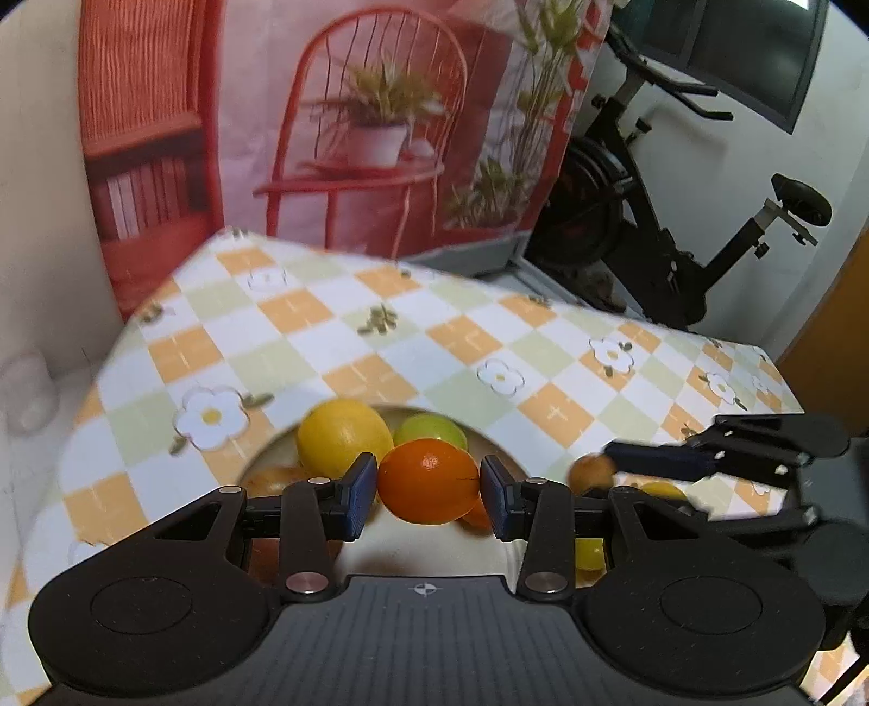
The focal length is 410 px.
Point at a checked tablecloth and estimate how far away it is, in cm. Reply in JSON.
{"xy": [435, 325], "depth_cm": 38.7}
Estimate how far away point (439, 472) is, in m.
0.149
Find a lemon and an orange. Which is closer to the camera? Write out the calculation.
Lemon: at (340, 437), depth ≈ 21.1 cm
Orange: at (429, 481), depth ≈ 14.8 cm
Depths: 14.8 < 21.1
Closer: orange
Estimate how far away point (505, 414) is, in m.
0.324
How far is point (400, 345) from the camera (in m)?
0.356
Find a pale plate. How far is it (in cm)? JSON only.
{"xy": [505, 554], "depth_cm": 23.2}
